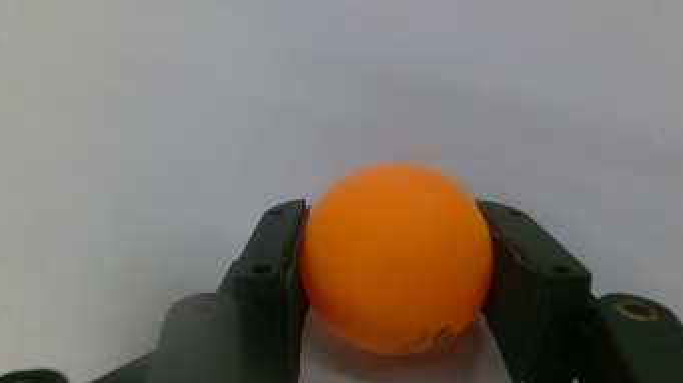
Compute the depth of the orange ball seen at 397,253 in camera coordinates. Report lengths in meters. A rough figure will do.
The depth is 0.07 m.
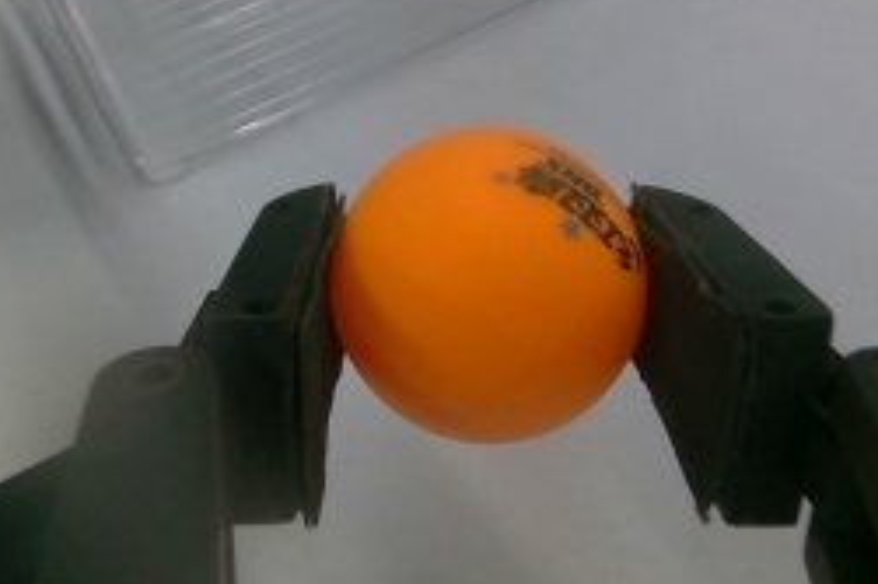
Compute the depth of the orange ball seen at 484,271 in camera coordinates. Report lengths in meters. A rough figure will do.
The depth is 0.08 m.
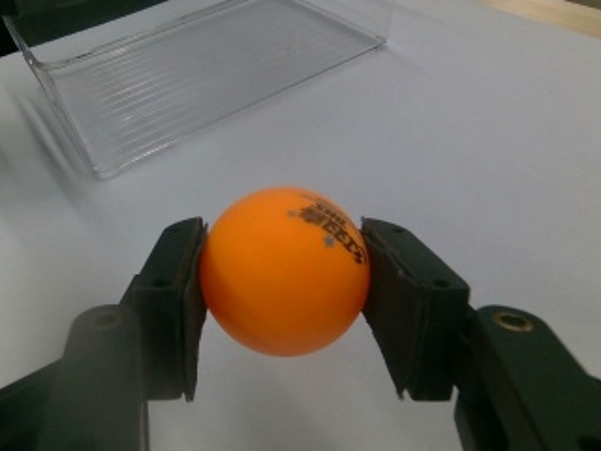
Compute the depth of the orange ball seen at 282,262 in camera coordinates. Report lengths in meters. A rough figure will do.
The depth is 0.08 m.
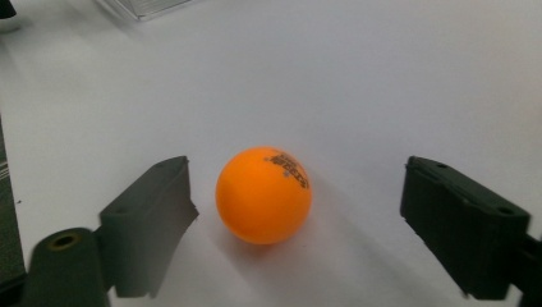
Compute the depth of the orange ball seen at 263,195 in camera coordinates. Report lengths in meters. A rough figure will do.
The depth is 0.11 m.
